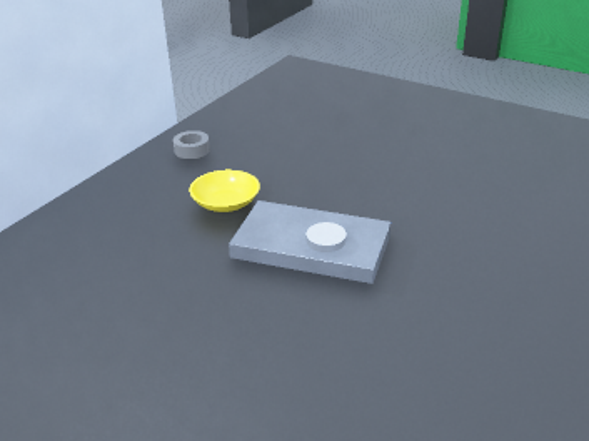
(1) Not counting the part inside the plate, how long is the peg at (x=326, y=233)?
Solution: 10mm
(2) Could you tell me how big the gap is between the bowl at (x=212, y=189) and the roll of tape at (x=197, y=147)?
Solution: 84mm
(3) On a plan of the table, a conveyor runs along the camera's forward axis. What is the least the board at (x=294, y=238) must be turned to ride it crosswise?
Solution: 18 degrees
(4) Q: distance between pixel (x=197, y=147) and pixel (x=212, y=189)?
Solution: 102mm
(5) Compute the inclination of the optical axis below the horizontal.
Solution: 34 degrees
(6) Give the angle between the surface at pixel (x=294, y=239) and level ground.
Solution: 0 degrees
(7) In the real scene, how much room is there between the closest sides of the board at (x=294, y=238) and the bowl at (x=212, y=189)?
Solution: 8mm
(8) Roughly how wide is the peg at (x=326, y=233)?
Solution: 45mm
